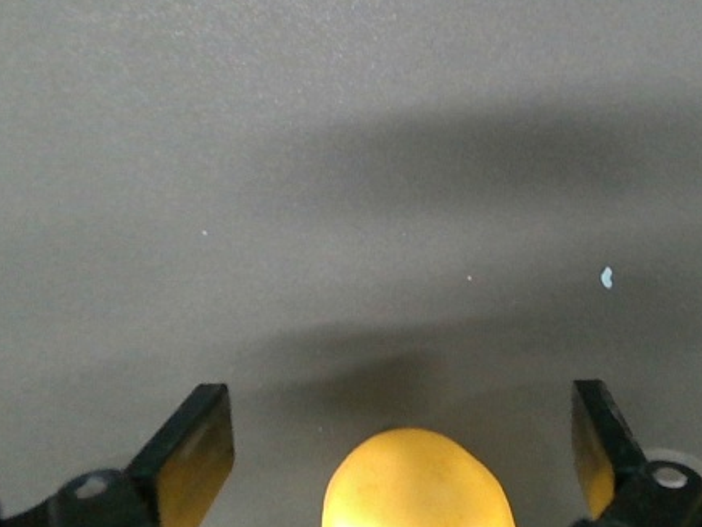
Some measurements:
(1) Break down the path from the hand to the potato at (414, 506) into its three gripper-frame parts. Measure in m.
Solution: right by 0.003; down by 0.022; back by 0.001
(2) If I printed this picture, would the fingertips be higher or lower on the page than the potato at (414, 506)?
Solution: higher
